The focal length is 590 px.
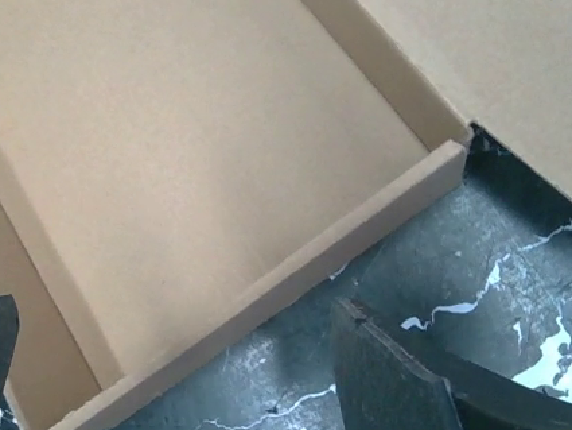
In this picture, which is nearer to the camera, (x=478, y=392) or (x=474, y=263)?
(x=478, y=392)

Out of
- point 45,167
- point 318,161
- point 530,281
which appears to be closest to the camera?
point 530,281

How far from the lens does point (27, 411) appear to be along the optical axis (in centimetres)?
20.8

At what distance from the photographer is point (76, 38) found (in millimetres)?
288

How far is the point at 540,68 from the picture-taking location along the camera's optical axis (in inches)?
7.21

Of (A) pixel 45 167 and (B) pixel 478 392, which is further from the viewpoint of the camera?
(A) pixel 45 167

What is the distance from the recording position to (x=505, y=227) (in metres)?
0.231

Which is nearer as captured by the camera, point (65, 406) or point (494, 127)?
point (494, 127)

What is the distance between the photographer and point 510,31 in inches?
7.36

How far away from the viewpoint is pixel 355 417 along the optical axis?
0.127 m

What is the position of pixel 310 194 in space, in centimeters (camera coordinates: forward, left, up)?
(24.9, -0.9, 0.8)

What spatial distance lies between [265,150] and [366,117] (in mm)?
44

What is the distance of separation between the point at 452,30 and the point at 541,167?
49mm

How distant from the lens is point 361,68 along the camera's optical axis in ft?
0.812

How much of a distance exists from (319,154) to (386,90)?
0.120ft

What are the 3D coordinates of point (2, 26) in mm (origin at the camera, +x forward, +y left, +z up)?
(300, 154, 103)

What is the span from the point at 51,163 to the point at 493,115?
20.4cm

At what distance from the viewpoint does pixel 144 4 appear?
0.920 feet

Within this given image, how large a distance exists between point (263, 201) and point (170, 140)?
0.177 feet

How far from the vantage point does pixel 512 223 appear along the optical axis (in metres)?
0.231

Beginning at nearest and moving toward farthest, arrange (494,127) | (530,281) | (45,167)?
(494,127) < (530,281) < (45,167)

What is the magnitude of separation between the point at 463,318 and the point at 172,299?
0.394 ft

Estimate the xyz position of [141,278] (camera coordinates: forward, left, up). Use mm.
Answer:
(262, 67, -29)
